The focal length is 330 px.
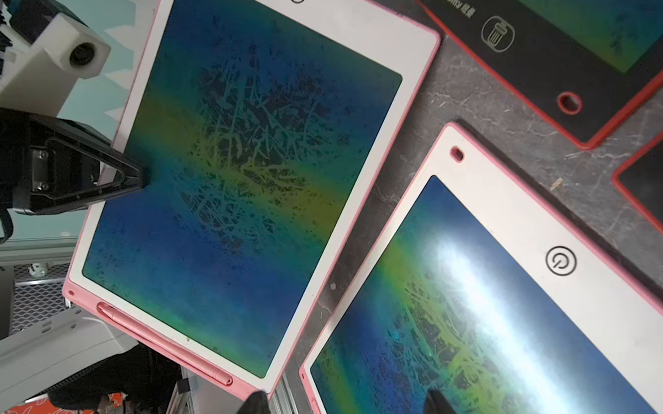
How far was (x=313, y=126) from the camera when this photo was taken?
0.233 metres

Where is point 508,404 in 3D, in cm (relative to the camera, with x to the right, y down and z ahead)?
(9.4, 9.8, 16.7)

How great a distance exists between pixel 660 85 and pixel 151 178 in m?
0.297

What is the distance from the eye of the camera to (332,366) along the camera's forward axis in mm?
297

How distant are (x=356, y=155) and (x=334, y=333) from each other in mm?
154

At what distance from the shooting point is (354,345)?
10.64 inches

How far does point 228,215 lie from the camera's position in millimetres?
253

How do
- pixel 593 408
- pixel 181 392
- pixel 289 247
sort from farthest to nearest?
pixel 181 392
pixel 289 247
pixel 593 408

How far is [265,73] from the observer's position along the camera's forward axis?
0.775 ft

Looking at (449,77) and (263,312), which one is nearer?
(449,77)

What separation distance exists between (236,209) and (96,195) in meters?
0.105

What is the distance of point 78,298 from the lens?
0.285 meters

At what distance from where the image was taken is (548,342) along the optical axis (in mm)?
152

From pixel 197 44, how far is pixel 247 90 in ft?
0.151

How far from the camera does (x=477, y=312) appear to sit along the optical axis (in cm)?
18.2

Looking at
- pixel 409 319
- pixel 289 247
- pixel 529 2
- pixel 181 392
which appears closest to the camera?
pixel 529 2

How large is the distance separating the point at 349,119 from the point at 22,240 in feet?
2.311

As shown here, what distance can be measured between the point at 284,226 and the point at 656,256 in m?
0.202

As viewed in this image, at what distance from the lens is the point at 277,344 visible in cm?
25.7

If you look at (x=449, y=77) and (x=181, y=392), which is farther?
(x=181, y=392)

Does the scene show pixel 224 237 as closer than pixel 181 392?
Yes

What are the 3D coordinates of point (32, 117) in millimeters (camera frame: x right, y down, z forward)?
(-209, -57, 247)

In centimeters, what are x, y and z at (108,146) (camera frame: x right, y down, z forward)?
(-16.5, -4.1, 25.8)
